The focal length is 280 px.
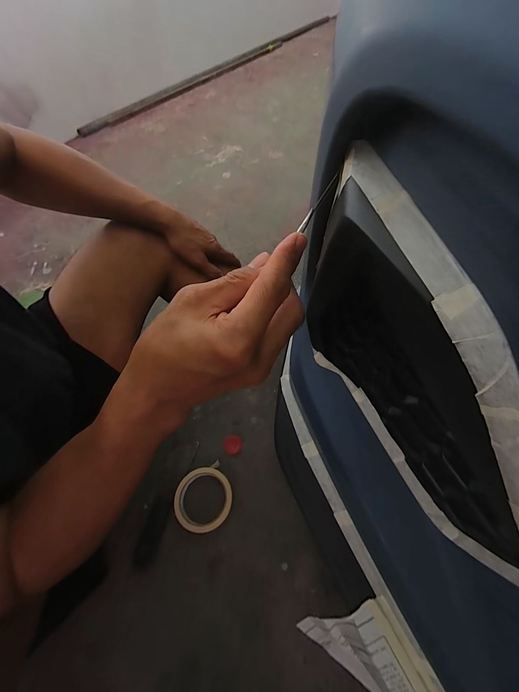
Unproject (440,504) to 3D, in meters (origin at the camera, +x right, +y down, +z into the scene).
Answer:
(0.166, 0.145, 0.249)

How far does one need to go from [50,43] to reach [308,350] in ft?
5.48

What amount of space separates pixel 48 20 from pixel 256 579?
6.258ft

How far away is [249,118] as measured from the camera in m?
1.32

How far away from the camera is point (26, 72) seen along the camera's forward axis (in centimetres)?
108.8

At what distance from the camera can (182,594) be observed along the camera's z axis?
471 millimetres

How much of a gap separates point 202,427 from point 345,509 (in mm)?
338

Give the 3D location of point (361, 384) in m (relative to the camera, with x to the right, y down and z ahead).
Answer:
(0.116, 0.042, 0.308)

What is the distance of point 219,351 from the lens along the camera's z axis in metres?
0.16

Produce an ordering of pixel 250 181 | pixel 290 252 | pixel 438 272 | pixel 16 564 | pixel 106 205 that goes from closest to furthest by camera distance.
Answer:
pixel 438 272, pixel 290 252, pixel 16 564, pixel 106 205, pixel 250 181

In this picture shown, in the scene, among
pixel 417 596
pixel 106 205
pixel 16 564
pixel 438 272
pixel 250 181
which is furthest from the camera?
pixel 250 181

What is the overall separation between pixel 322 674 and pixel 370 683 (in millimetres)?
89

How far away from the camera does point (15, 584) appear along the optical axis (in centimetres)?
21.6

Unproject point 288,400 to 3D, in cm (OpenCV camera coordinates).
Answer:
(4.1, 7.4, 38.2)

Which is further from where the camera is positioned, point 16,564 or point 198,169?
point 198,169

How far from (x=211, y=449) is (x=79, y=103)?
1.59m

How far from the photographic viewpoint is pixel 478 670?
216mm

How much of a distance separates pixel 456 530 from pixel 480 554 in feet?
0.07

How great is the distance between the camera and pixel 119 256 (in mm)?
437

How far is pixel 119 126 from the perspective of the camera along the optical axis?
1323 mm

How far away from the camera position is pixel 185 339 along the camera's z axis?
0.551ft

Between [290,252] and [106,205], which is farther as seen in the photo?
[106,205]
